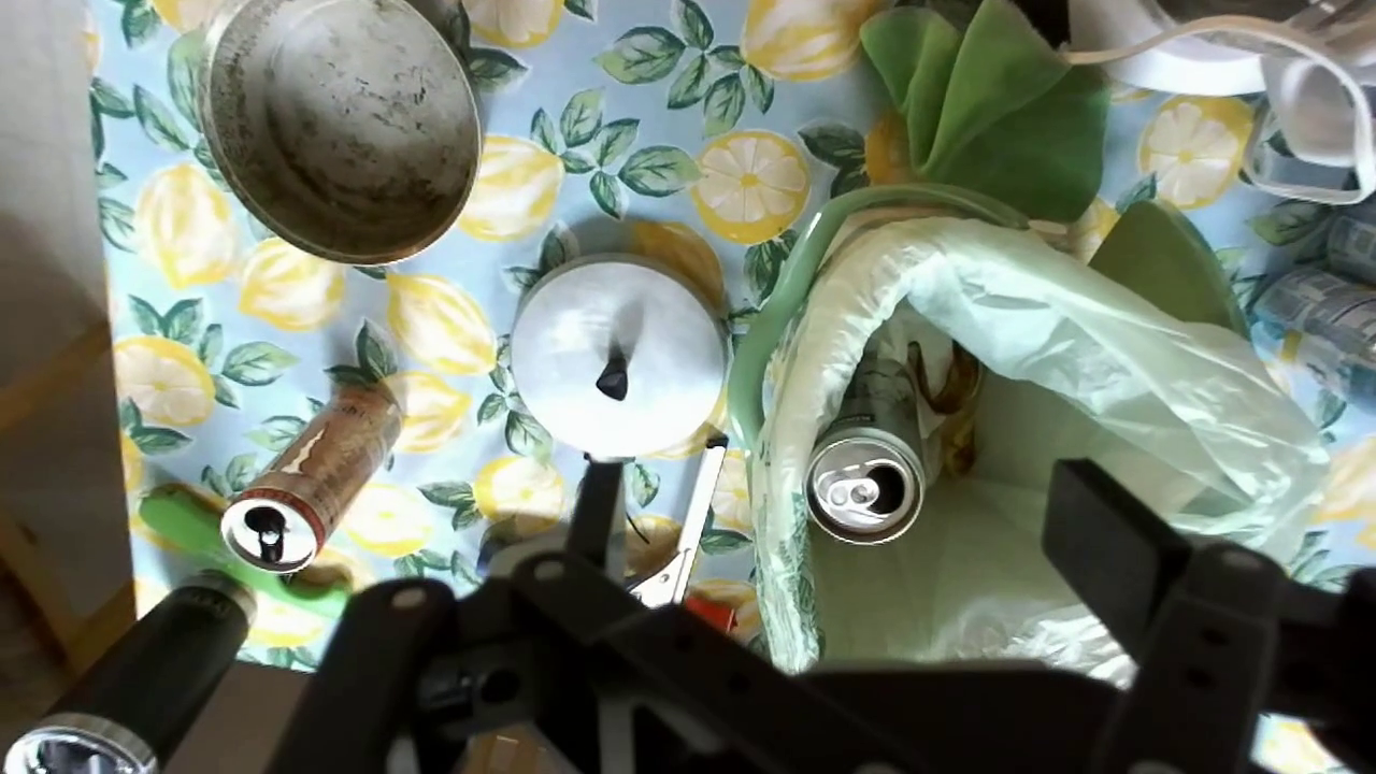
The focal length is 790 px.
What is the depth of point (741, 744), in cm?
7.5
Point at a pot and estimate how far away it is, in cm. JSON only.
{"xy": [345, 139], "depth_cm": 51.1}
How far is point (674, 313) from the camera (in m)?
0.537
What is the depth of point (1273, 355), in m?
0.558
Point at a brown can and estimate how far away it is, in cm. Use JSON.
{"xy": [321, 467], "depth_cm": 49.9}
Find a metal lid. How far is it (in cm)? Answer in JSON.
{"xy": [618, 364], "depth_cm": 53.3}
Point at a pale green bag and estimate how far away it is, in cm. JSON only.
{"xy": [1085, 311], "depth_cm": 31.7}
